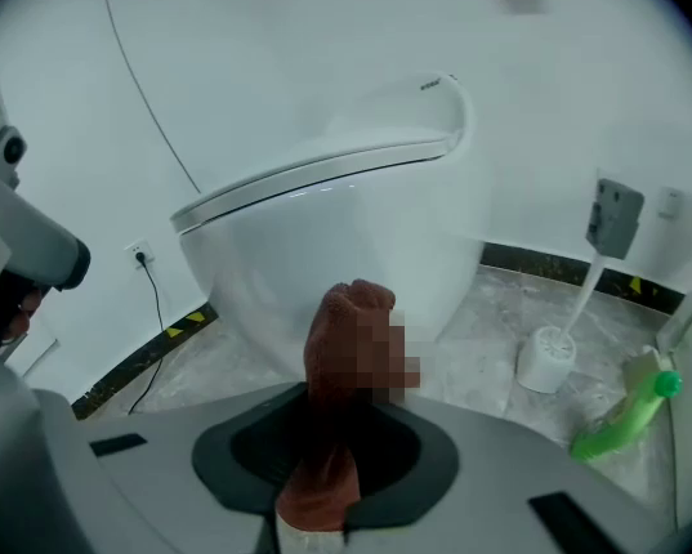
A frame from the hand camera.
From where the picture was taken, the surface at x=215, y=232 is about 5.6 inches away.
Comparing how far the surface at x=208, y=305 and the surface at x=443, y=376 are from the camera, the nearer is the surface at x=443, y=376.
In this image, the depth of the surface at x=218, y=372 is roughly 19.4 inches.
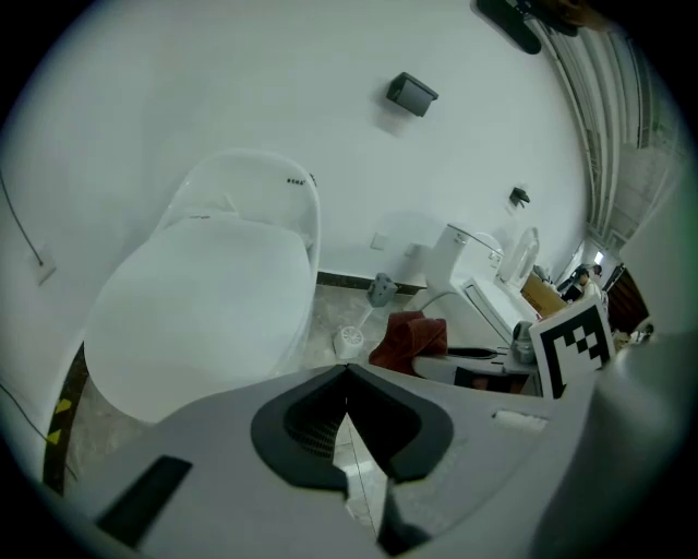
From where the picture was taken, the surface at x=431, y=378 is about 5.8 inches away.
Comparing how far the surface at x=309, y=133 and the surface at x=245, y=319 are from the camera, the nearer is the surface at x=245, y=319.
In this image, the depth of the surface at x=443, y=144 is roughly 24.4 inches.
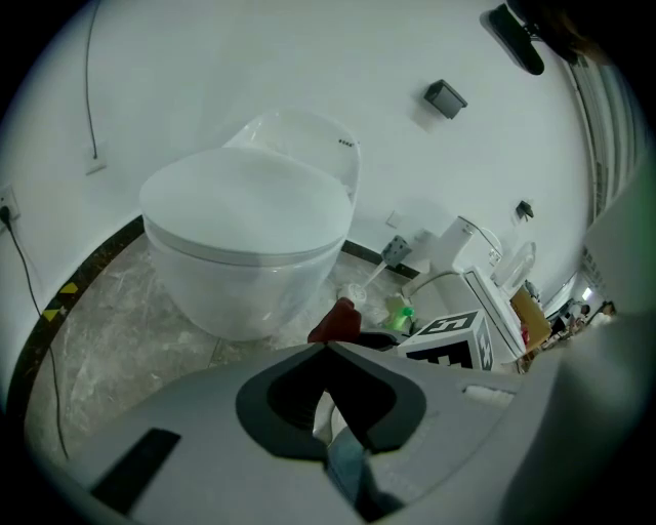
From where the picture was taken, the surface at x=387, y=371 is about 2.5 inches away.
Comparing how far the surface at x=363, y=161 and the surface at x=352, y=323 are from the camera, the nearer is the surface at x=352, y=323.
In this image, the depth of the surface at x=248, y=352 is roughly 15.8 inches.
